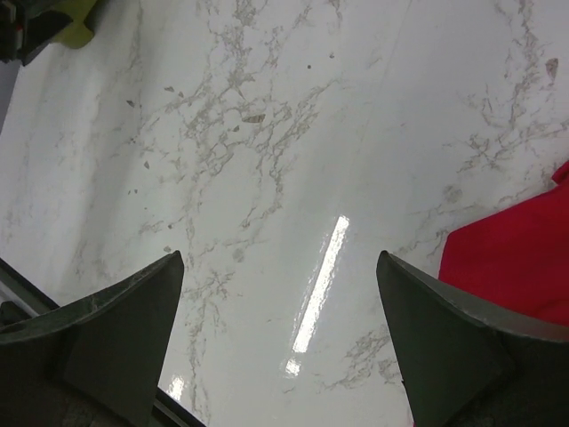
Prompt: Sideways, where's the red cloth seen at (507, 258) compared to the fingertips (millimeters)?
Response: right 147

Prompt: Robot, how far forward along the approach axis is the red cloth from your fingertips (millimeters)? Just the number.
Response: 41

